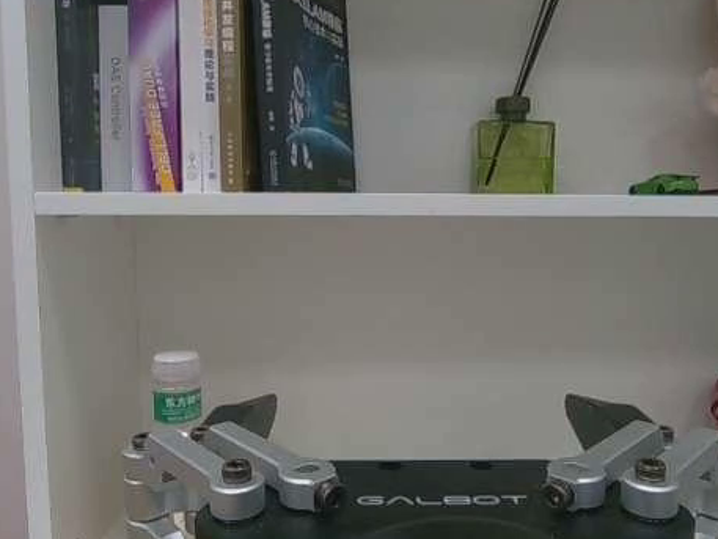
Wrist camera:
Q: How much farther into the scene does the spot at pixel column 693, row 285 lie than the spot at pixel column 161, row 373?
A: Roughly 229 mm.
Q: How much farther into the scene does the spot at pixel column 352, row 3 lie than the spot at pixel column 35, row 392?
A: Roughly 207 mm.
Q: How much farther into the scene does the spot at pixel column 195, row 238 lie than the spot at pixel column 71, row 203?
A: Roughly 247 mm.
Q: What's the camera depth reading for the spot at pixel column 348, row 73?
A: Roughly 712 mm from the viewpoint.
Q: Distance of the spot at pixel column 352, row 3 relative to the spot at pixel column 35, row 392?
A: The distance is about 524 mm.
